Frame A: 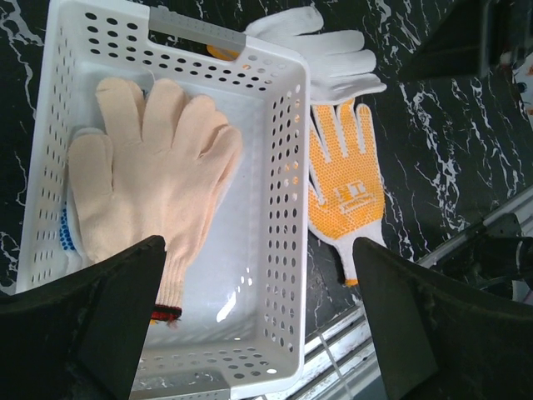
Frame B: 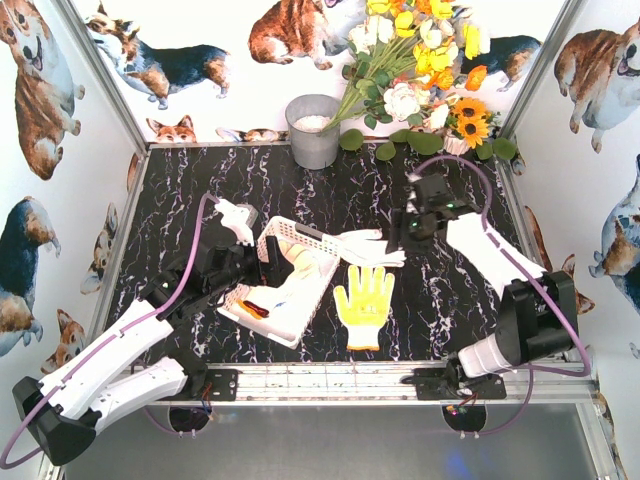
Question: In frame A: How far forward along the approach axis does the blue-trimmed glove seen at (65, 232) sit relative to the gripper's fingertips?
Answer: 0.077 m

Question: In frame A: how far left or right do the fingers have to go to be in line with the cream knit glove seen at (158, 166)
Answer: left: 0.091 m

